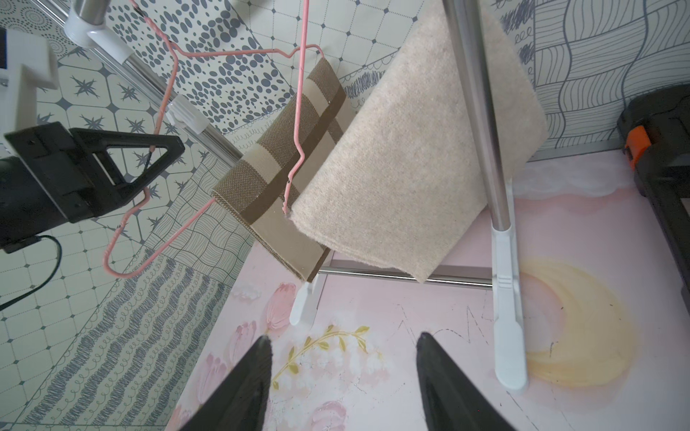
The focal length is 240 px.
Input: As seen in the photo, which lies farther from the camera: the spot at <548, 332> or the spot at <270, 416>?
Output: spot at <270, 416>
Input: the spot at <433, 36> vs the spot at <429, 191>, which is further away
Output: spot at <429, 191>
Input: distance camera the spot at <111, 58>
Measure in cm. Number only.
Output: 30.5
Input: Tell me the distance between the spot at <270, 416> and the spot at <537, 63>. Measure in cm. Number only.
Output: 71.8
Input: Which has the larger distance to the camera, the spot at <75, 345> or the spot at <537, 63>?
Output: spot at <75, 345>
